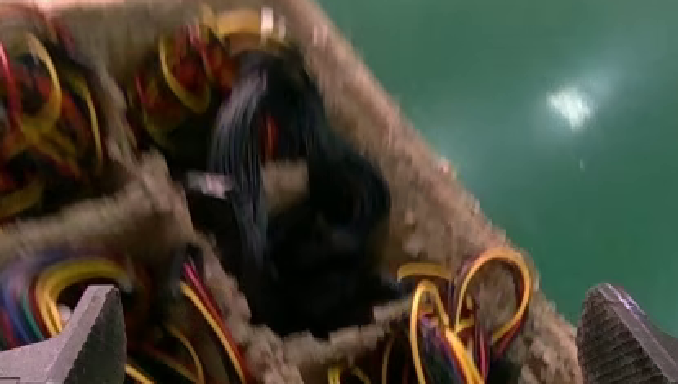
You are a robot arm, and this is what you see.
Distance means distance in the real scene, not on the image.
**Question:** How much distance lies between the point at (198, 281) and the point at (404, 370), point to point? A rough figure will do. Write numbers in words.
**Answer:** ten centimetres

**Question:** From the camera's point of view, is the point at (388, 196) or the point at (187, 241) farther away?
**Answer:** the point at (388, 196)

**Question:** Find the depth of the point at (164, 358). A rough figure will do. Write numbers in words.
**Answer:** twenty-nine centimetres

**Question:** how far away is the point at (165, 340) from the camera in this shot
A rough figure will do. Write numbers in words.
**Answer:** twenty-nine centimetres

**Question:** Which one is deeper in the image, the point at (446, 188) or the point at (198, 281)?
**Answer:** the point at (446, 188)

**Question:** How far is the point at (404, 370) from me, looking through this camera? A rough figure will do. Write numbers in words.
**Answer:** thirty centimetres

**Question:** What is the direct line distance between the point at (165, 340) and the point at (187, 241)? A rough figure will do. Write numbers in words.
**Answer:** five centimetres

